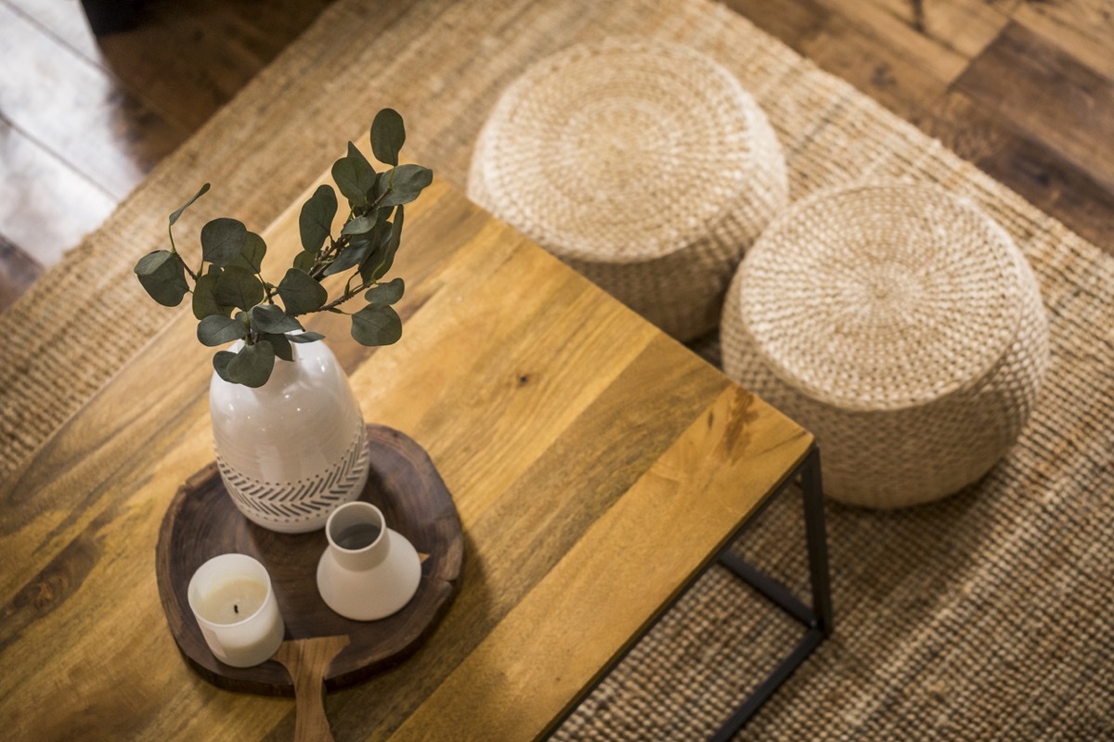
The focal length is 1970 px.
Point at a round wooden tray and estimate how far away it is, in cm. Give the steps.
Pixel: (296, 568)
Opposite edges: (162, 598), (461, 539)
Size in the image = √((461 - 162)² + (598 - 539)²) = 305 px
Real size ≈ 32.2 cm
Depth = focal length × real size / size in the image = 1970 × 32.2 / 305 = 208.0 cm
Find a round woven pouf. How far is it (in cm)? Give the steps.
Pixel: (890, 339)
Opposite edges: (781, 216), (997, 458)
Size in the image = √((997 - 781)² + (458 - 216)²) = 324 px
Real size ≈ 40.1 cm
Depth = focal length × real size / size in the image = 1970 × 40.1 / 324 = 243.8 cm
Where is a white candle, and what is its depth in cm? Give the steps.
Pixel: (236, 609)
Opposite edges: (216, 556), (256, 664)
Size in the image = √((256 - 216)² + (664 - 556)²) = 115 px
Real size ≈ 11.5 cm
Depth = focal length × real size / size in the image = 1970 × 11.5 / 115 = 197.0 cm
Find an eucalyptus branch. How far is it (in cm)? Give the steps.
Pixel: (302, 280)
Opposite edges: (197, 327), (431, 180)
Size in the image = √((431 - 197)² + (327 - 180)²) = 276 px
Real size ≈ 25.2 cm
Depth = focal length × real size / size in the image = 1970 × 25.2 / 276 = 179.9 cm
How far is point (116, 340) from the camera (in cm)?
295.2
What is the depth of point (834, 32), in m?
3.138
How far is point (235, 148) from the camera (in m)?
3.127
